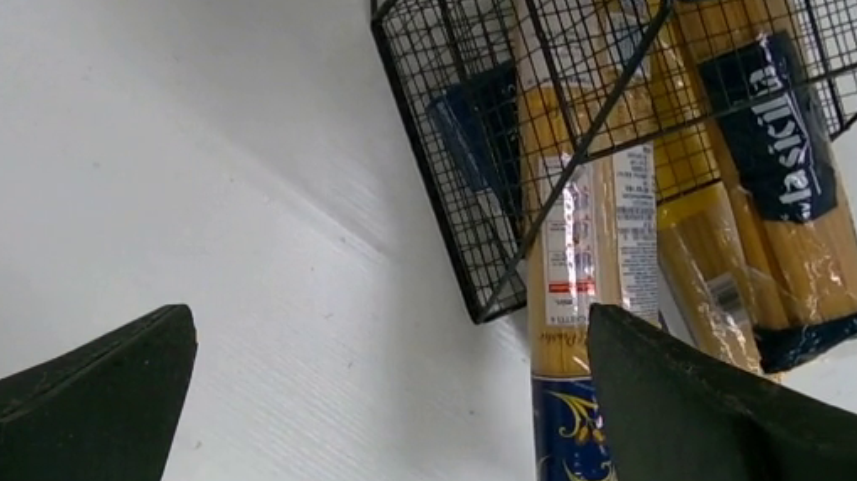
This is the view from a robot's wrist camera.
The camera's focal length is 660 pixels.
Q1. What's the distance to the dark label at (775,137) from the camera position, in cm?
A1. Approx. 34.7 cm

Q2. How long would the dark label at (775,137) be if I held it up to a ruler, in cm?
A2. Approx. 9.9 cm

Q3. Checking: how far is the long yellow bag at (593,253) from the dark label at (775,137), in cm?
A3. Approx. 12.8 cm

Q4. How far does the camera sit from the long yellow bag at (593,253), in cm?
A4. Approx. 31.1 cm

